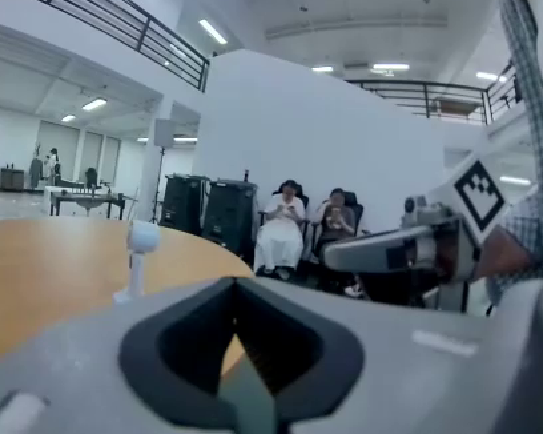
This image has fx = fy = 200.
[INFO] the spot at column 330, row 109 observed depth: 97.6 inches
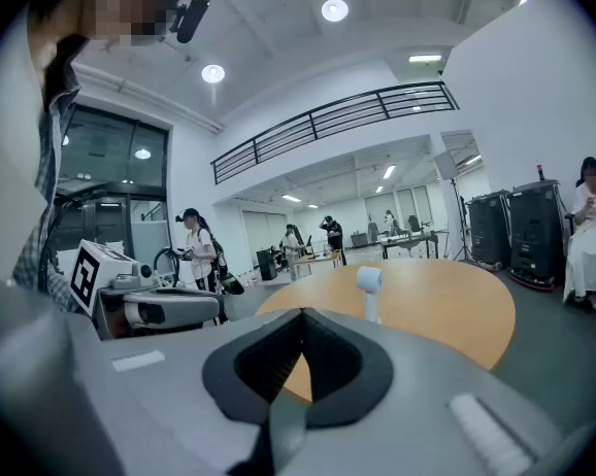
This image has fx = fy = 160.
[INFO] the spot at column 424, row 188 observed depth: 165.5 inches
